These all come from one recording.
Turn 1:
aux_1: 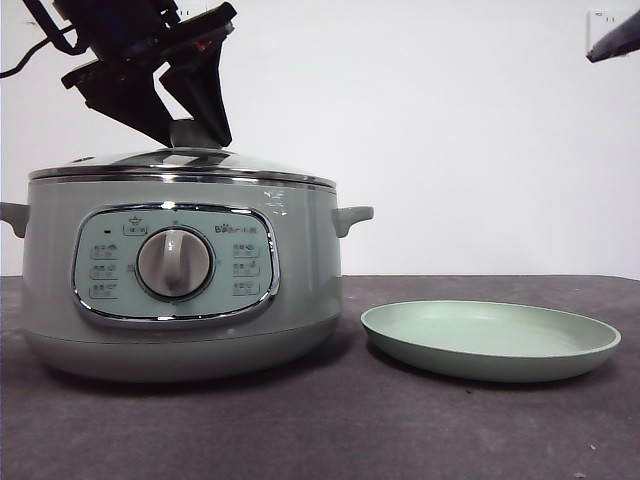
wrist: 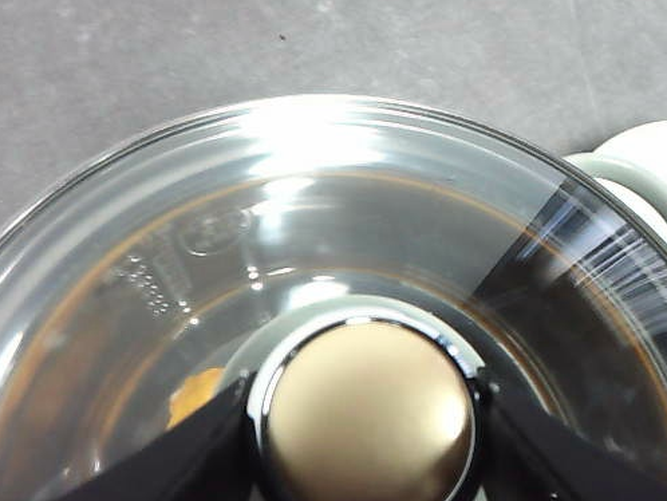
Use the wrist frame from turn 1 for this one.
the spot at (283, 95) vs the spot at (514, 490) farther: spot at (283, 95)
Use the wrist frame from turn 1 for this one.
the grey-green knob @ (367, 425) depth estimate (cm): 10
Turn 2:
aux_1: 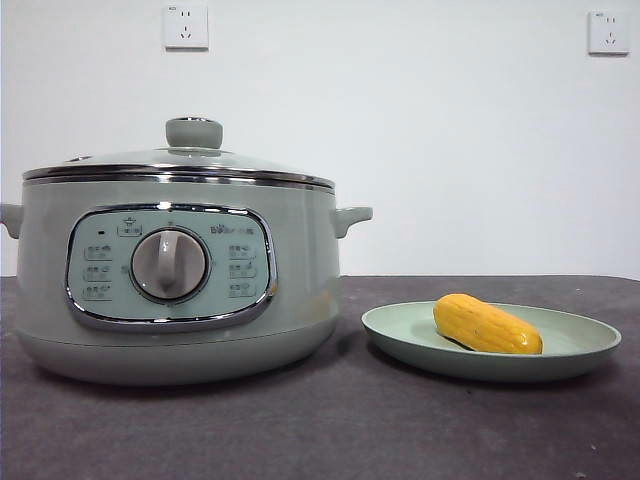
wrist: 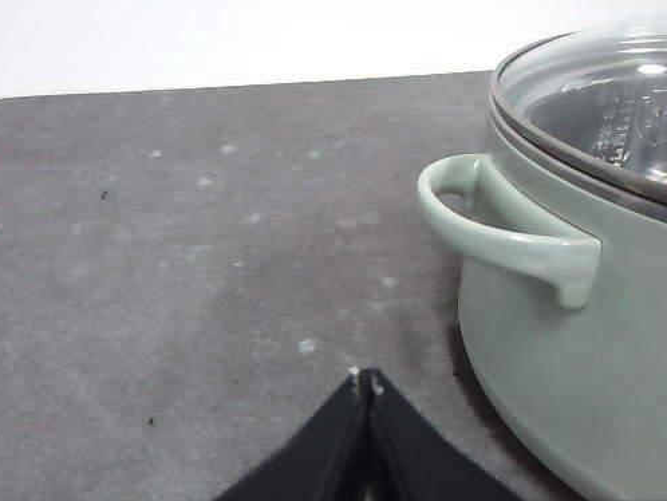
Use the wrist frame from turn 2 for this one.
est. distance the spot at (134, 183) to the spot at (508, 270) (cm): 39
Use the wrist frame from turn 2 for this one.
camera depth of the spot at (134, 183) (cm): 51
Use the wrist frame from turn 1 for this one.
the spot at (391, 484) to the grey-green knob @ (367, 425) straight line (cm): 1
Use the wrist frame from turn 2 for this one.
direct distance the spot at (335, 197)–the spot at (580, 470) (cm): 30
